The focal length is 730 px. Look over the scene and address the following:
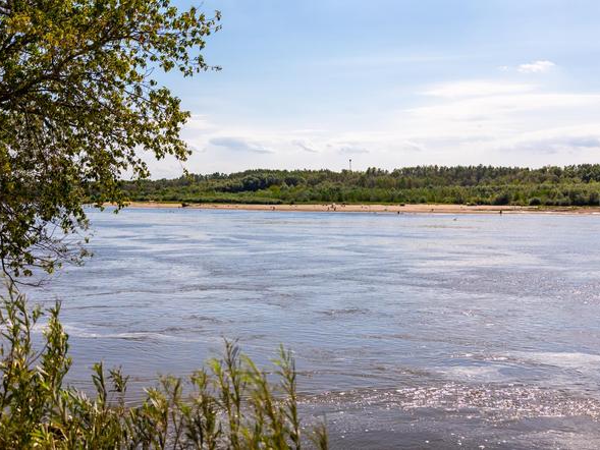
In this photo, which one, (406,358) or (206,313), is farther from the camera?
(206,313)

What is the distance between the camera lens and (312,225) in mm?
71141

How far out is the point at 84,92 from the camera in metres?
9.67

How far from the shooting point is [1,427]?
530 cm

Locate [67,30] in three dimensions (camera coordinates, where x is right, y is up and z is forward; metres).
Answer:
(-2.72, 2.29, 8.59)

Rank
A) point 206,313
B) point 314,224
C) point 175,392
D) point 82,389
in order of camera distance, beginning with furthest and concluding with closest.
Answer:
1. point 314,224
2. point 206,313
3. point 82,389
4. point 175,392

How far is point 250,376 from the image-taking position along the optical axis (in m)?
4.45

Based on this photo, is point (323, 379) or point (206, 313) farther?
point (206, 313)

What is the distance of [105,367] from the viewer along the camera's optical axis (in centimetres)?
1407

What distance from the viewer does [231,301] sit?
22.5 metres

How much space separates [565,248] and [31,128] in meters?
36.8

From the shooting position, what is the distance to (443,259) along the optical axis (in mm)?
36545

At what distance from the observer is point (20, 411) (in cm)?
531

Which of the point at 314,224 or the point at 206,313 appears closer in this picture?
the point at 206,313

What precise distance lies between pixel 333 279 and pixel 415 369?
45.0ft

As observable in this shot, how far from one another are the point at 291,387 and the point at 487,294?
20.8 metres

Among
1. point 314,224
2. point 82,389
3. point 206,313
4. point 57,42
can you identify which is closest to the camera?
point 57,42

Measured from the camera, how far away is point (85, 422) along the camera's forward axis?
5.71 m

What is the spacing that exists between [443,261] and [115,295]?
1764 centimetres

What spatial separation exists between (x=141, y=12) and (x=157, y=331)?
9944 mm

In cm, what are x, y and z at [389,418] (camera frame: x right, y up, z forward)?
(141, -306, 1160)

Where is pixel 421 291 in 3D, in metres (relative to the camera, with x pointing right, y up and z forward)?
(4.12, -2.27, 25.00)

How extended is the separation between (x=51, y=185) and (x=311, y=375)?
6.49m
